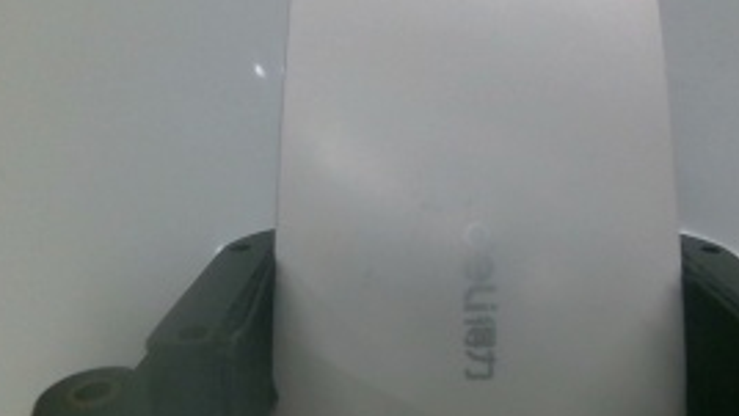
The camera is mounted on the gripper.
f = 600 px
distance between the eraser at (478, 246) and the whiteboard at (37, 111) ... 18.7 centimetres
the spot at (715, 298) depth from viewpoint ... 7.6 centimetres
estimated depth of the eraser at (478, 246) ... 8.5 centimetres
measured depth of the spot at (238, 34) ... 20.4 centimetres
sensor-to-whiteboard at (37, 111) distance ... 21.5 centimetres
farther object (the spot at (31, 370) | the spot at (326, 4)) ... The spot at (31, 370)
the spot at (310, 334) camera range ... 8.5 centimetres
